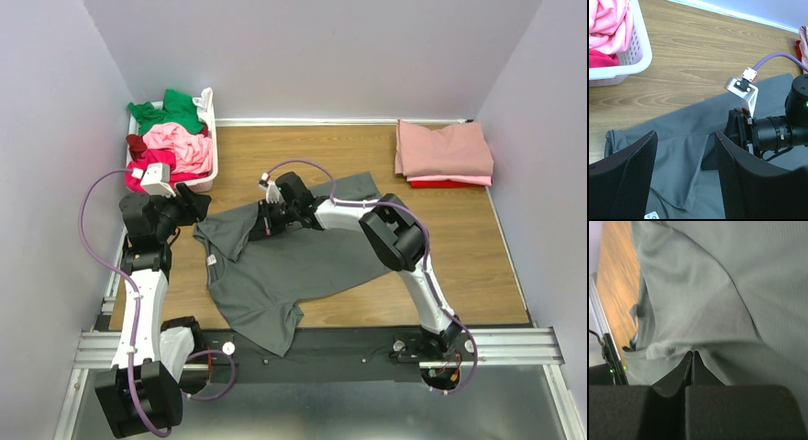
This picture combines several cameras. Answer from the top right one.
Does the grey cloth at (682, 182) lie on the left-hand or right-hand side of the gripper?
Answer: left
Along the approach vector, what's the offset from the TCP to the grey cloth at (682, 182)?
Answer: 1.0 in
